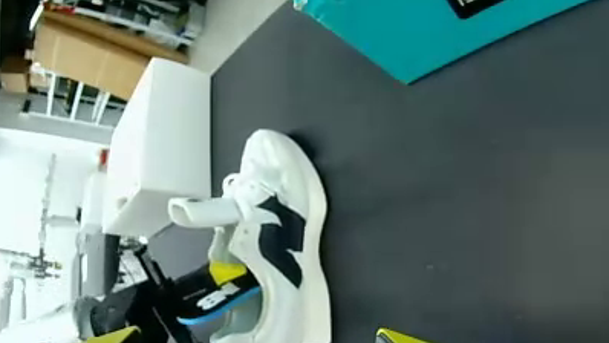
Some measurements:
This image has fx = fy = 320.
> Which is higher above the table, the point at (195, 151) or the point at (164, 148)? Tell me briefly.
Of the point at (195, 151) and the point at (164, 148), the point at (164, 148) is higher.
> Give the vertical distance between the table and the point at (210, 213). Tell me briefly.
The point at (210, 213) is 5.3 in above the table.
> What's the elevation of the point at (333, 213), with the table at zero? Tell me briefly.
The point at (333, 213) is 0.0 in above the table.
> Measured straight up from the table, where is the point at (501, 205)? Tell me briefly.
Measured up from the table, the point at (501, 205) is at 0.0 in.
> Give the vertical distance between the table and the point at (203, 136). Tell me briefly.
Relative to the table, the height of the point at (203, 136) is 0.6 in.
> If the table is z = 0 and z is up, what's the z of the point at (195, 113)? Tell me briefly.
Measured up from the table, the point at (195, 113) is at 1.3 in.
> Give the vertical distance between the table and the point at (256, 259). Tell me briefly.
Relative to the table, the height of the point at (256, 259) is 3.5 in.
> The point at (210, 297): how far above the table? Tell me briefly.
The point at (210, 297) is 4.3 in above the table.
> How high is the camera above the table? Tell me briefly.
The camera is 11.2 in above the table.
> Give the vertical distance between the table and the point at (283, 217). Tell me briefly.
Relative to the table, the height of the point at (283, 217) is 1.9 in.
